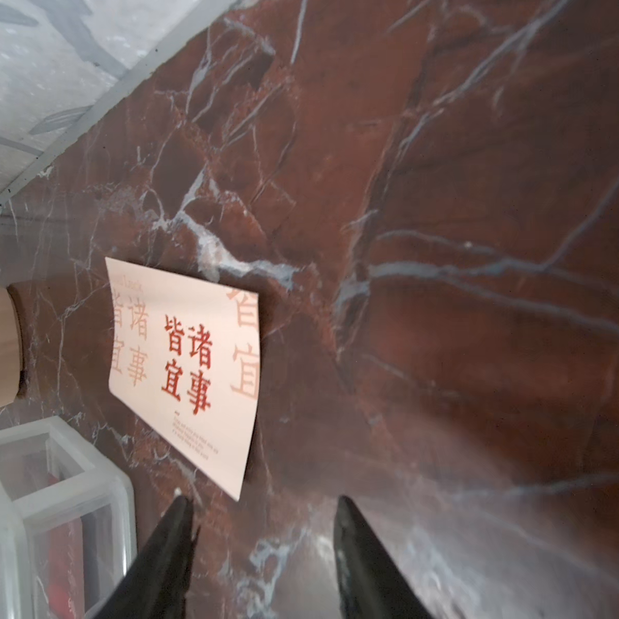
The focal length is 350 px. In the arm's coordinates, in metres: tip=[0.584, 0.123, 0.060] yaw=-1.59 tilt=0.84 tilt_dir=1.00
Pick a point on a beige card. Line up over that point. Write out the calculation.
Beige card: at (186, 342)
Going straight down, the gripper lands at: (348, 453)
Offset right in the image ≈ -0.100 m
Offset up in the image ≈ 0.029 m
Image right, in the arm's axes = (cos(yaw), sin(yaw)) = (cos(-1.59), sin(-1.59)) = (-0.019, -1.000)
Image up, in the arm's axes = (-sin(yaw), cos(yaw)) = (1.000, -0.019)
Move = offset right × image right + offset up × image up = -0.100 × (-0.019, -1.000) + 0.029 × (1.000, -0.019) = (0.031, 0.099) m
New position = tip + move = (0.584, 0.123) + (0.031, 0.099) = (0.615, 0.222) m
Length of the move = √(0.031² + 0.099²) = 0.104 m
Already lined up (within 0.02 m)? 0.104 ≥ 0.02, so no
